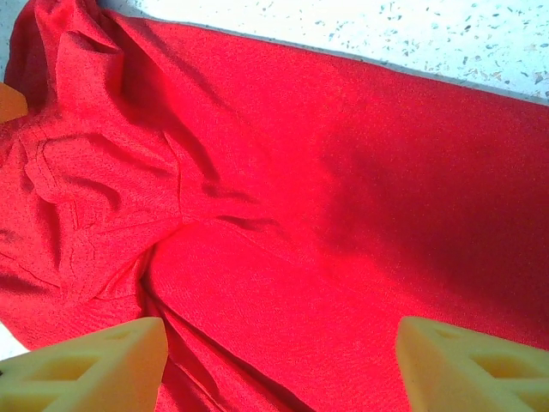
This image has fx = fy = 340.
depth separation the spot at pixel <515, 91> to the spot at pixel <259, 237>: 4.2 cm
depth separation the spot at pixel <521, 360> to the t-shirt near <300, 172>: 10.3 cm
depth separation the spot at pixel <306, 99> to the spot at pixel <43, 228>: 8.2 cm
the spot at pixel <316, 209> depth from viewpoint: 16.4 cm
